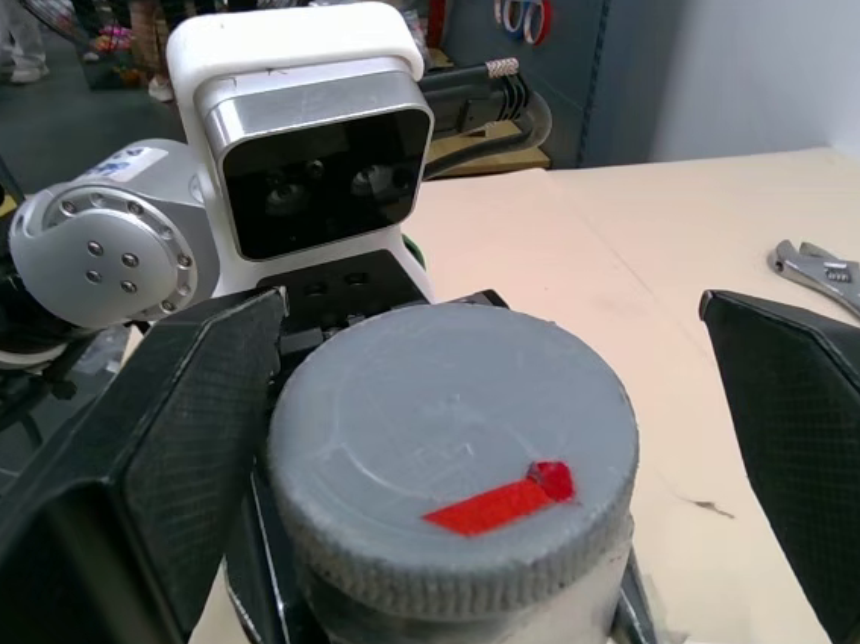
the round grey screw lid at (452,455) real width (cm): 4
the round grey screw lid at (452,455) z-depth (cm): 7
